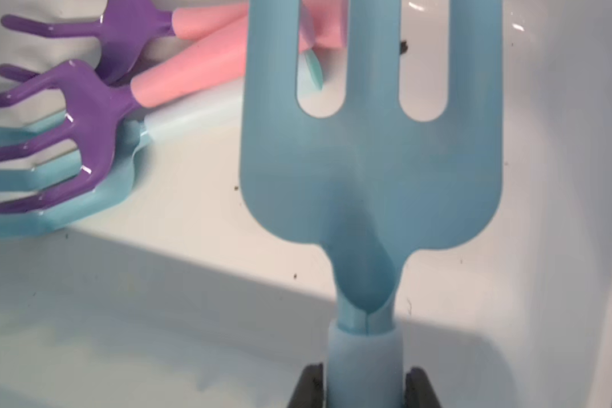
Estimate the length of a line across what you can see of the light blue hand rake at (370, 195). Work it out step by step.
True span ~ 6.4 cm
Edges: (243, 195), (499, 195)
Span in pixels = 499 - 243 = 256 px
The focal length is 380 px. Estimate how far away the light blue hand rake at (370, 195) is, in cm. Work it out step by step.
Depth = focal length * true span / span in pixels = 380 * 6.4 / 256 = 9.5 cm
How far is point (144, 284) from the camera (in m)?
0.23
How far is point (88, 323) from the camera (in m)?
0.23
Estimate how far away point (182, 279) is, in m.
0.23
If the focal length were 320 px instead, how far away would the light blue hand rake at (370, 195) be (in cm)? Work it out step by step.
Depth = focal length * true span / span in pixels = 320 * 6.4 / 256 = 8.0 cm
